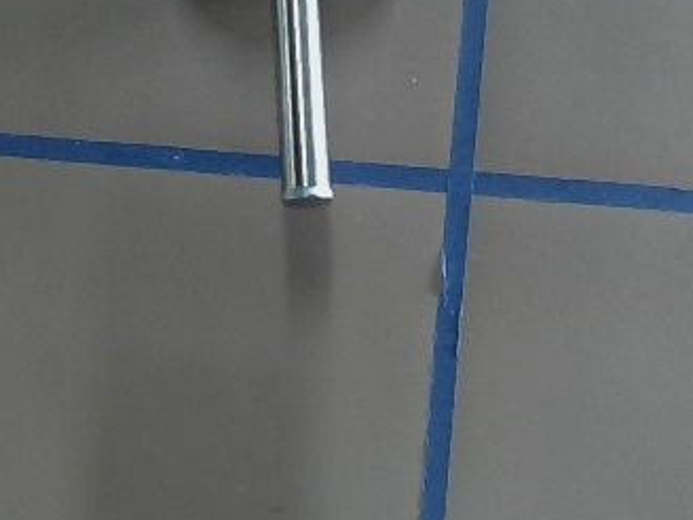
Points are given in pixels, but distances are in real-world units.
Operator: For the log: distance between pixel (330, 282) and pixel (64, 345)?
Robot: Roughly 113 mm.
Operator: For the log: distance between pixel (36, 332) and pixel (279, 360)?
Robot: Roughly 102 mm.
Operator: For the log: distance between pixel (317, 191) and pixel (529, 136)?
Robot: Roughly 105 mm.
